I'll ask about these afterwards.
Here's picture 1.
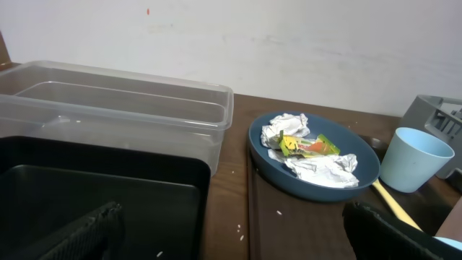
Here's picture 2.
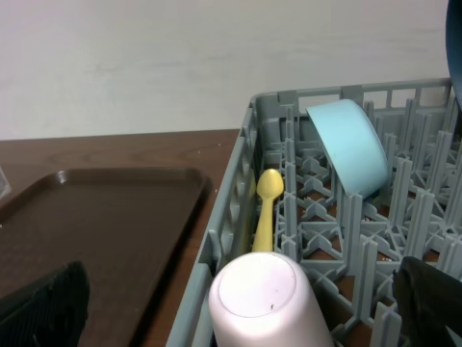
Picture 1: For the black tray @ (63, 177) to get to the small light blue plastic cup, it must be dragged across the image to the right.
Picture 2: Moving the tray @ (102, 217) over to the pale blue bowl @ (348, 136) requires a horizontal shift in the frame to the right.
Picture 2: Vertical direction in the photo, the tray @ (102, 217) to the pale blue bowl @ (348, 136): up.
